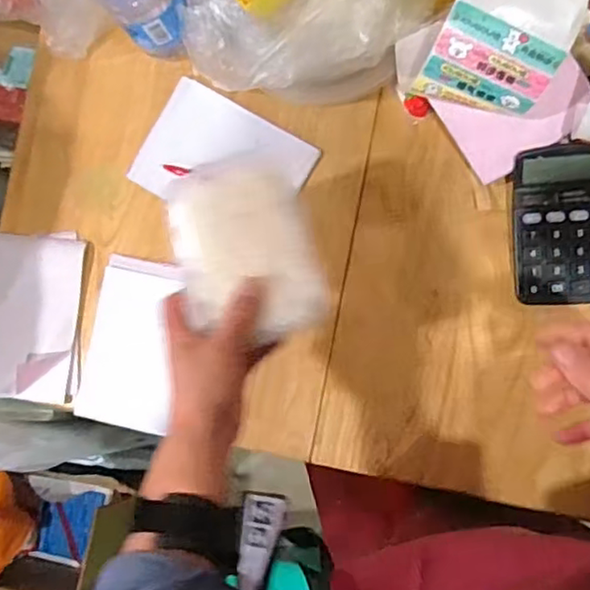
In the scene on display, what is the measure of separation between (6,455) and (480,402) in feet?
2.211

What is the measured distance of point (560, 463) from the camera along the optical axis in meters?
0.595

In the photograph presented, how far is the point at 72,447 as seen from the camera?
966 mm

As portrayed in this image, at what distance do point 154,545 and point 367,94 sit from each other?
472mm

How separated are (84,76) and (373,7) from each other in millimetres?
353

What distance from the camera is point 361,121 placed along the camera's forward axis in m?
0.658

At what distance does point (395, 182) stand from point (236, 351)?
0.275 m

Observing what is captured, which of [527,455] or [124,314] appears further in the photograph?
[124,314]

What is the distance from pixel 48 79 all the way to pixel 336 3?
376 millimetres

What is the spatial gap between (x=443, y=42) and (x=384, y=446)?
37.1 centimetres

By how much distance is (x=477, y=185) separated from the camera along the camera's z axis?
62.7 cm

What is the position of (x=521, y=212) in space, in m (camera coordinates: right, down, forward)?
(0.215, -0.077, 0.604)

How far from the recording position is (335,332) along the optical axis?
0.641m

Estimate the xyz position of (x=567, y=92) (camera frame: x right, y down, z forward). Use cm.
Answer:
(25.0, -18.5, 58.6)

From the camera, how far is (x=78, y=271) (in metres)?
0.678

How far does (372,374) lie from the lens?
63.1 centimetres

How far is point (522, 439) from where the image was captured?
60.6 centimetres

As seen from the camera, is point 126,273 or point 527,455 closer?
point 527,455

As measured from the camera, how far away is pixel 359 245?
0.647 m

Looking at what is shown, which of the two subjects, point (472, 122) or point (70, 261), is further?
point (70, 261)

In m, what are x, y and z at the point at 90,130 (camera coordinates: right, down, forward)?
(-0.224, -0.179, 0.711)
